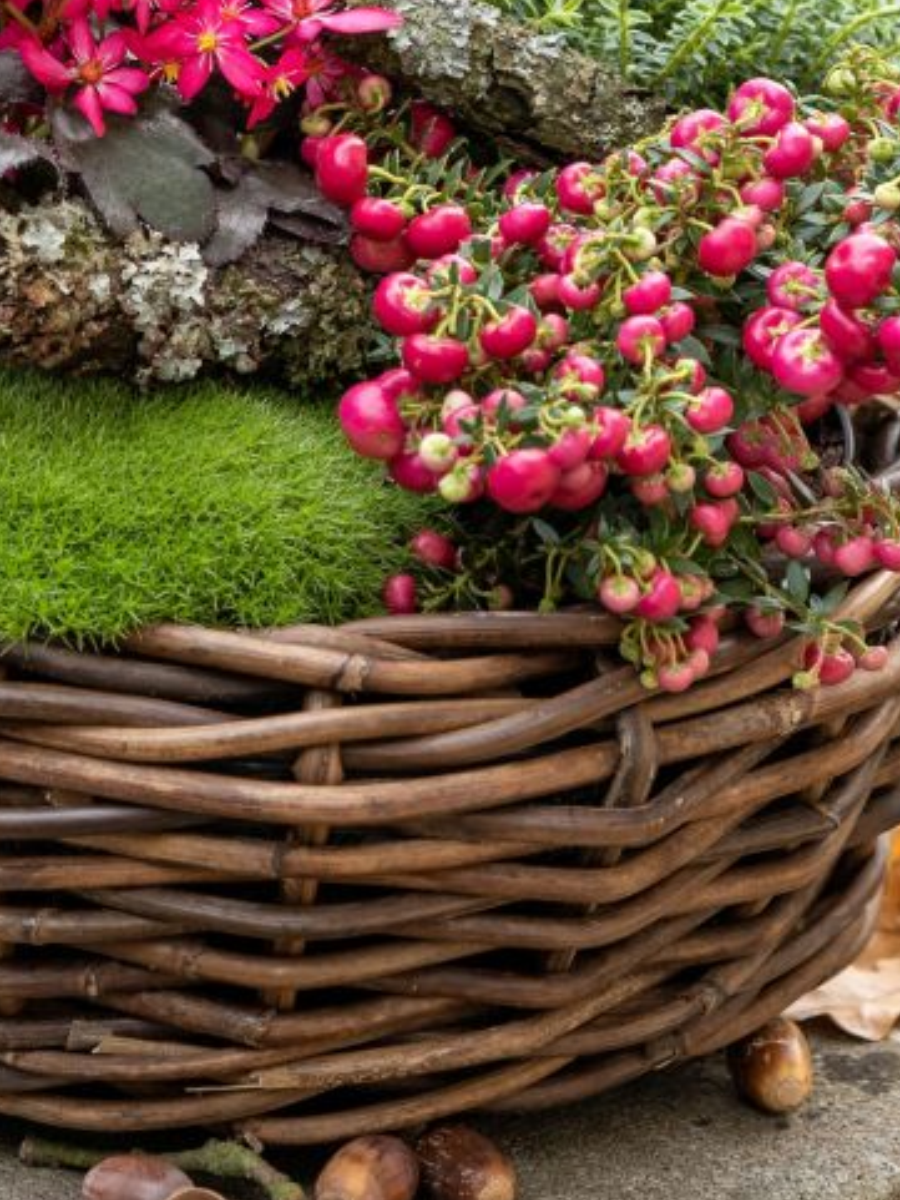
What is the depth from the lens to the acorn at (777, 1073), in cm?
125.4
